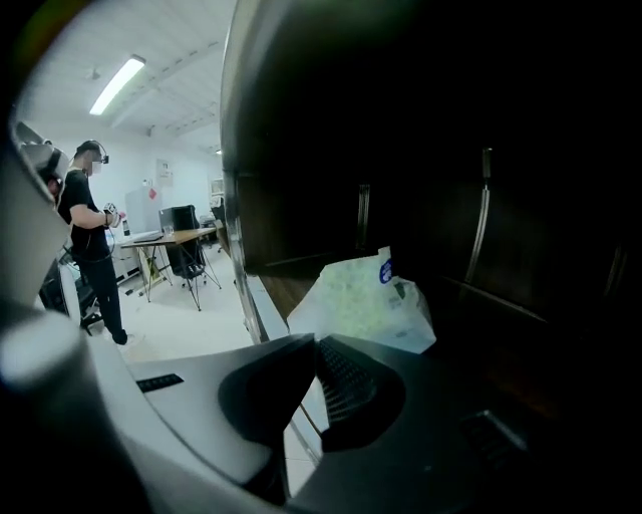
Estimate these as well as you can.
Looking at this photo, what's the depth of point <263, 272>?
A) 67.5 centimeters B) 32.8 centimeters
B) 32.8 centimeters
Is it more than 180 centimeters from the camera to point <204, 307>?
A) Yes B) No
B) No
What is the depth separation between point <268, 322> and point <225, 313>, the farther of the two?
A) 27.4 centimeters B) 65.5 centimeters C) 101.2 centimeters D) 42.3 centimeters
C) 101.2 centimeters
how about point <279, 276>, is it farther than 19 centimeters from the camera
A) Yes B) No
A) Yes
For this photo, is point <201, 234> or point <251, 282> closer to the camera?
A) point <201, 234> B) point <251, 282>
B) point <251, 282>
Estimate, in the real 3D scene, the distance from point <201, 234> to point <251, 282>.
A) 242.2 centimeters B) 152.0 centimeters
B) 152.0 centimeters
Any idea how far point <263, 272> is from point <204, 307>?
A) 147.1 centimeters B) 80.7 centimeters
A) 147.1 centimeters
